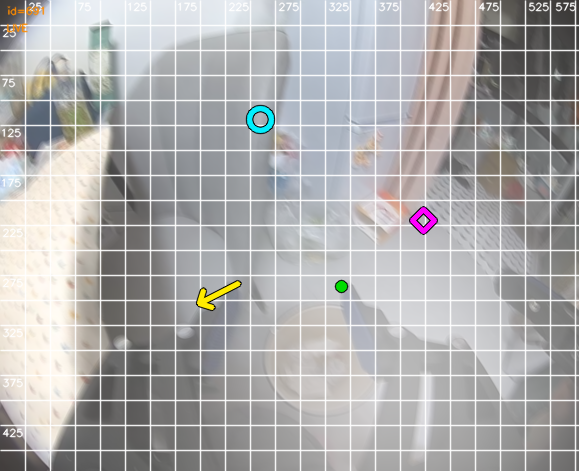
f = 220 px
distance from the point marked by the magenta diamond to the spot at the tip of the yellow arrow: 52 in.
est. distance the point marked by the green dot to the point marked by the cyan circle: 32 in.
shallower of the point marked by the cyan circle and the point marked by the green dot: The point marked by the cyan circle.
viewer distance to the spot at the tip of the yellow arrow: 16 in.
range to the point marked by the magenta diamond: 48 in.
